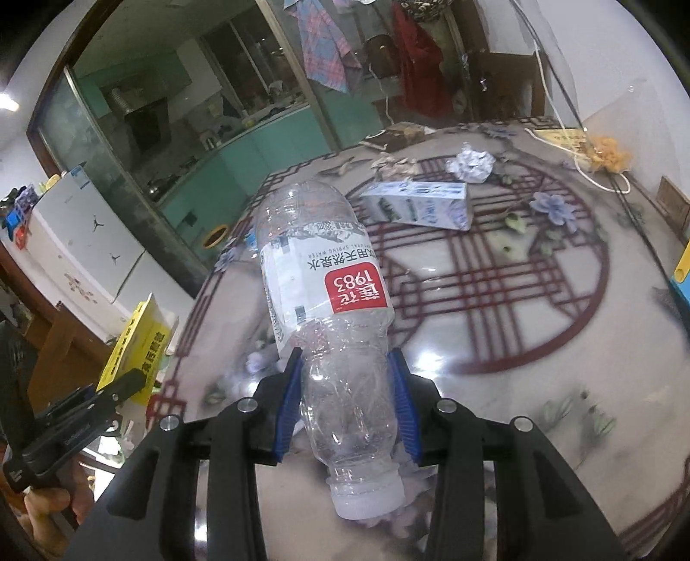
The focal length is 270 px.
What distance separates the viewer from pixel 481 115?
79.3 centimetres

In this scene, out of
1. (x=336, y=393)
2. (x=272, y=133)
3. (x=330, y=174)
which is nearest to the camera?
(x=336, y=393)

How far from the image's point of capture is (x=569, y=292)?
201mm

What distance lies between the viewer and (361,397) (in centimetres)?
10.0

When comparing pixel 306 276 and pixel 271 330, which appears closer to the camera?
pixel 306 276

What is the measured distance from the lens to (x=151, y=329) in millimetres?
189

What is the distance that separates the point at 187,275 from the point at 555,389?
7.279 ft

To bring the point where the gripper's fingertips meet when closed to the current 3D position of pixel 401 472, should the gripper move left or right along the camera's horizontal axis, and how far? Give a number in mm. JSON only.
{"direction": "right", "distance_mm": 43}

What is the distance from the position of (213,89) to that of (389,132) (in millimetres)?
3073

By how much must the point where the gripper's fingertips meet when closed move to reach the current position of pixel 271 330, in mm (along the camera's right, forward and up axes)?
(-93, 189, -12)

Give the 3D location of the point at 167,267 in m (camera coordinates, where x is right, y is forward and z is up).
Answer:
(-1.334, 1.668, 0.176)

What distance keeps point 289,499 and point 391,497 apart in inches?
6.11

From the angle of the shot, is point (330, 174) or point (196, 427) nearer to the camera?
point (196, 427)

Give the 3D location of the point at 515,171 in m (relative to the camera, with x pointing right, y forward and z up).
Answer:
(0.291, 0.353, 0.206)

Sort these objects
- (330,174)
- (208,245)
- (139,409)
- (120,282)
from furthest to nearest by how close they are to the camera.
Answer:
(208,245)
(120,282)
(330,174)
(139,409)

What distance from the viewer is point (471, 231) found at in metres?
0.303

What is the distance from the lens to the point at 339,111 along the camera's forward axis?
38.68 inches

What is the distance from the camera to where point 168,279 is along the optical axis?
163.0 centimetres

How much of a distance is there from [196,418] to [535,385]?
369mm

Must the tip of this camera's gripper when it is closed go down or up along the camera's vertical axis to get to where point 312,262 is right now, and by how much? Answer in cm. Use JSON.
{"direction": "up", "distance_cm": 4.9}

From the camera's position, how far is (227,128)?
2519 mm

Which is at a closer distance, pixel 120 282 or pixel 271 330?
pixel 271 330

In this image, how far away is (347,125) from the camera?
104.5cm

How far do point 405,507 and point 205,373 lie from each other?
292mm

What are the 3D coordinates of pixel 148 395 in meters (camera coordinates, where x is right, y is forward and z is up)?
(-0.178, 0.177, -0.094)

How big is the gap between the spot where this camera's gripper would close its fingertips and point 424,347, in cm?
12.8

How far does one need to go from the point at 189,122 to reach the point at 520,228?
369.7 centimetres
